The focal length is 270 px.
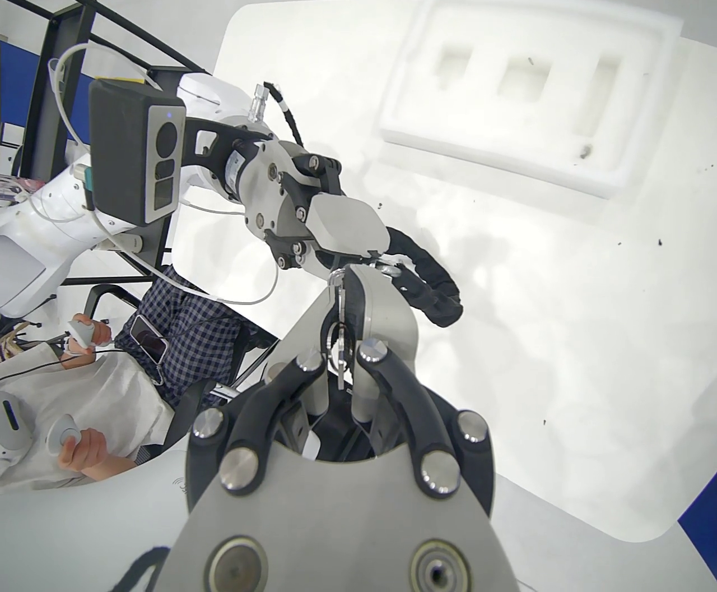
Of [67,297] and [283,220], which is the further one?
[67,297]

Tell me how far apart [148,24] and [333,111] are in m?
2.156

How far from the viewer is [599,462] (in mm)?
310

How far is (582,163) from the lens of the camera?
0.283 m

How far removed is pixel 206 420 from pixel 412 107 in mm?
421

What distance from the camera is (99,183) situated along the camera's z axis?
5.37 inches

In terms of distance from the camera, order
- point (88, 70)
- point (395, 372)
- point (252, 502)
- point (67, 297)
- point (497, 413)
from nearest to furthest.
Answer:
point (252, 502) < point (395, 372) < point (497, 413) < point (88, 70) < point (67, 297)

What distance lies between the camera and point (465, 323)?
0.377m

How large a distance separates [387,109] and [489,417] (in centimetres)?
45.8

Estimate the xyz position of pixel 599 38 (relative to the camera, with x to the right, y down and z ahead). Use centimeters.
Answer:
(29.0, -28.1, 26.6)

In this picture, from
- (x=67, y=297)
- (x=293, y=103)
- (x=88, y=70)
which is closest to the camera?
(x=293, y=103)

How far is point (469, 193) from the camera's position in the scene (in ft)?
1.205

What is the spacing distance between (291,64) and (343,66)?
0.111 meters

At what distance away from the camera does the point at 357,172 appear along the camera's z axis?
1.421 feet

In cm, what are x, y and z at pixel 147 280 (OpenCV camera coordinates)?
(-75.4, -1.0, 97.9)

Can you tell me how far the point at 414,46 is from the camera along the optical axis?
352 mm

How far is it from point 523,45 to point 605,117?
13.2 centimetres

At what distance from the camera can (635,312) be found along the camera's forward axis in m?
0.293

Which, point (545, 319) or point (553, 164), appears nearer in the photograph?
point (553, 164)

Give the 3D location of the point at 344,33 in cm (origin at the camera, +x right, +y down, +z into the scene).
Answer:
(-0.7, -41.0, 42.2)

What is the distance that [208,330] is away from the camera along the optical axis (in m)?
0.682

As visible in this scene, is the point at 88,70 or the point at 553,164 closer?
the point at 553,164

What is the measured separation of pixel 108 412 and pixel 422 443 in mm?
868
